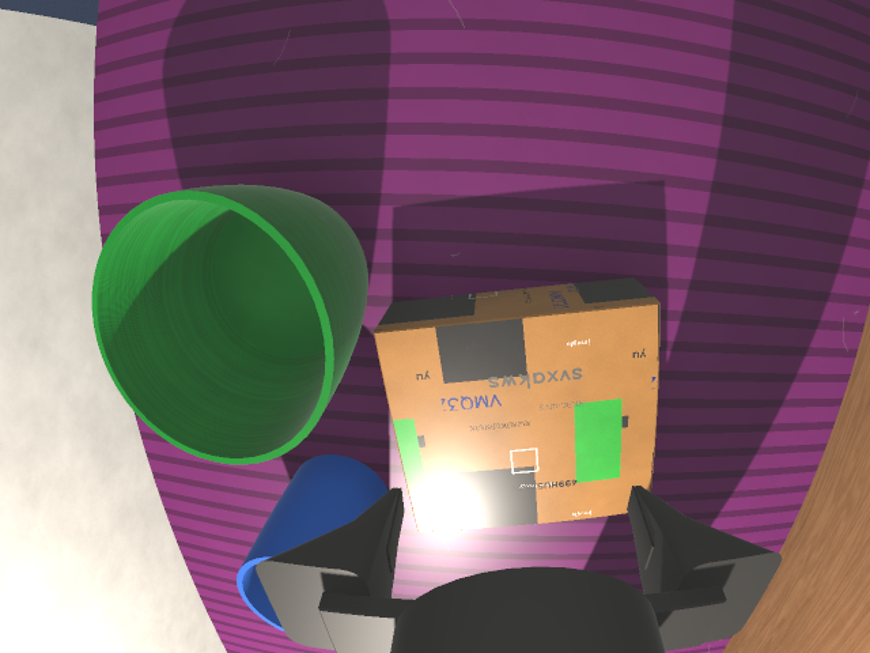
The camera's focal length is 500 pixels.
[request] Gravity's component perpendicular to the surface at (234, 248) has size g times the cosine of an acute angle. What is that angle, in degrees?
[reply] about 0 degrees
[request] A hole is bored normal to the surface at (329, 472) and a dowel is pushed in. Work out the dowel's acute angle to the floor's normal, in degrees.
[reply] about 88 degrees
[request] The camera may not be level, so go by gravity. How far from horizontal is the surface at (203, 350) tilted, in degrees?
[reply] about 83 degrees
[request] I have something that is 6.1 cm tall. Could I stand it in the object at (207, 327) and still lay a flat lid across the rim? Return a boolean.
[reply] true
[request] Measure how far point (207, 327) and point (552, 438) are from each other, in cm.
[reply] about 22.8 cm
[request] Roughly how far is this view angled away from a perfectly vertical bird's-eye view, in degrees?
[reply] about 21 degrees
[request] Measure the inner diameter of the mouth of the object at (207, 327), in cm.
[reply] about 12.7 cm
